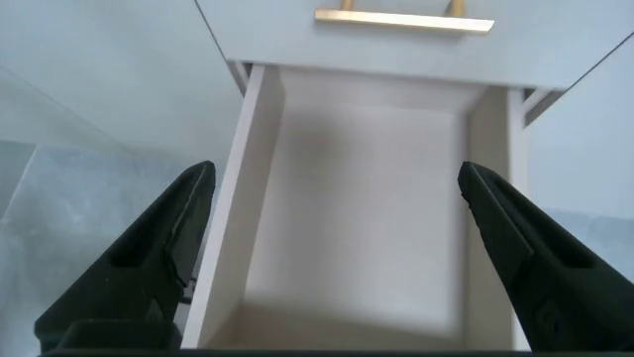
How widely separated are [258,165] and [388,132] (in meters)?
0.21

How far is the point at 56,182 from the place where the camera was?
1012 millimetres

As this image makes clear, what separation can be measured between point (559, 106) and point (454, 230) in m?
0.23

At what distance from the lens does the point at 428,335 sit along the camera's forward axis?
45.4 cm

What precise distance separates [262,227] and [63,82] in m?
0.35

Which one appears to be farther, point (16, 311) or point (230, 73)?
point (16, 311)

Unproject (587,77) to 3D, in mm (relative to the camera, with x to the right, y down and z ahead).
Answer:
(240, -89, 284)

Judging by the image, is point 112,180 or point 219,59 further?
point 112,180

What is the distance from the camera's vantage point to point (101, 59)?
0.38 m

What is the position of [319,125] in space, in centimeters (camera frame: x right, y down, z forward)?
(0.6, -8.9, 54.0)

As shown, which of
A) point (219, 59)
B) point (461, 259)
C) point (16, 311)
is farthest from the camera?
point (16, 311)

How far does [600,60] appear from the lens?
0.27 metres

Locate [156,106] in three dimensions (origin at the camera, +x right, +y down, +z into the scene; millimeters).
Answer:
(-227, -103, 460)

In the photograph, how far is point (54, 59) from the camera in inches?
15.55

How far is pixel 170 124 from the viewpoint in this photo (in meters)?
0.51

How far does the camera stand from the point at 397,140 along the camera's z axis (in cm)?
51.9

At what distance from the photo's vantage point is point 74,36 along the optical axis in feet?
1.12

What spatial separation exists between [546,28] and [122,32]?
1.237 ft

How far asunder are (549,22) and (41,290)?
1.23 meters

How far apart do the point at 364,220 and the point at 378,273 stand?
3.21 inches

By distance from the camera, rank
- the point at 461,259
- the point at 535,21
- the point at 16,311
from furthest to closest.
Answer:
the point at 16,311
the point at 461,259
the point at 535,21

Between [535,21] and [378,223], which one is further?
[378,223]

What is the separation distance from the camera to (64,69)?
414 millimetres
